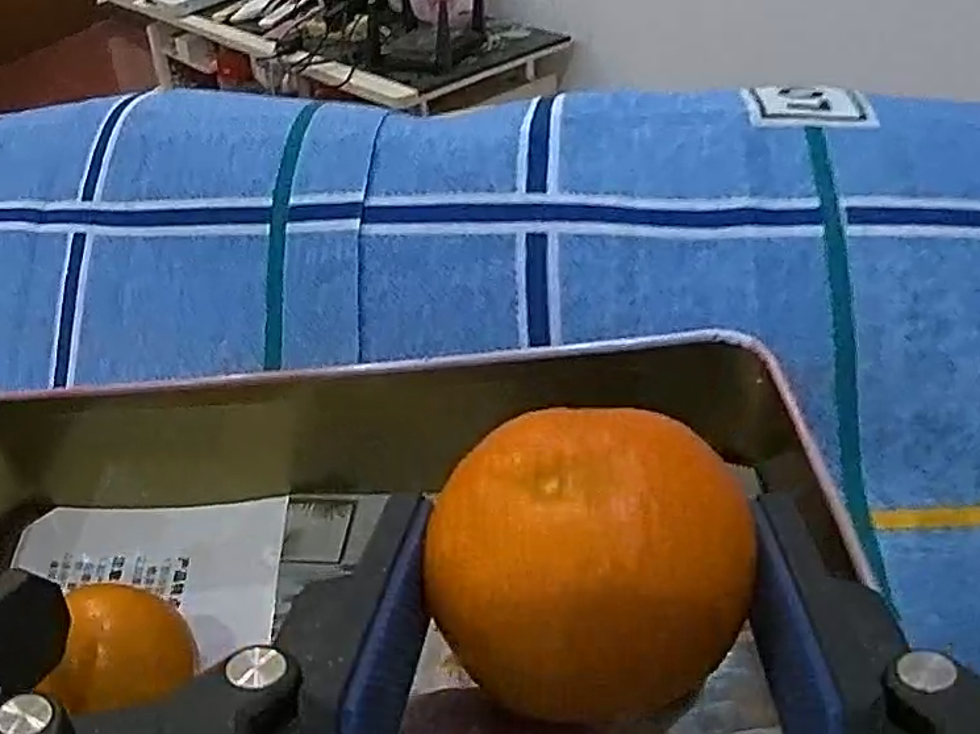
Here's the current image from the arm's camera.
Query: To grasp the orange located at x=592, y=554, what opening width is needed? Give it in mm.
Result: The true width of the orange located at x=592, y=554 is 44 mm.
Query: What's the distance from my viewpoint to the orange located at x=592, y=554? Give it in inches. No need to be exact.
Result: The camera sees the orange located at x=592, y=554 at a depth of 4 in.
